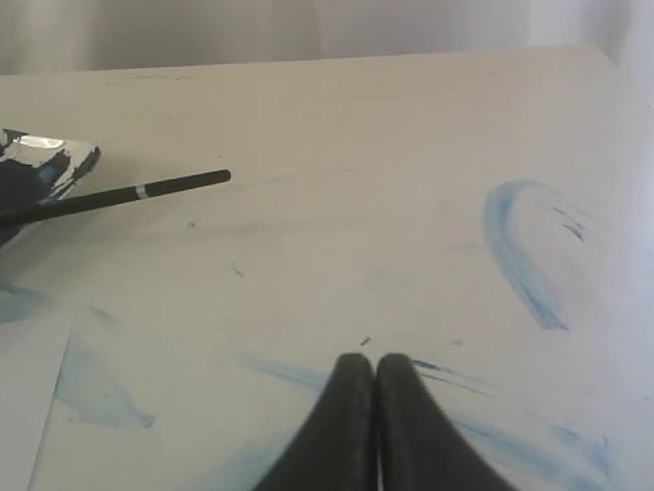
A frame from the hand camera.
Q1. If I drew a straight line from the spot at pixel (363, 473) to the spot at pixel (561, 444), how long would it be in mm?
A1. My estimate is 241 mm.

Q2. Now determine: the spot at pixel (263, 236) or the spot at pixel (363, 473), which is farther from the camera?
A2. The spot at pixel (263, 236) is more distant.

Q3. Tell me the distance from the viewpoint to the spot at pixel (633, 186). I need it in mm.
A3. Depth: 466 mm.

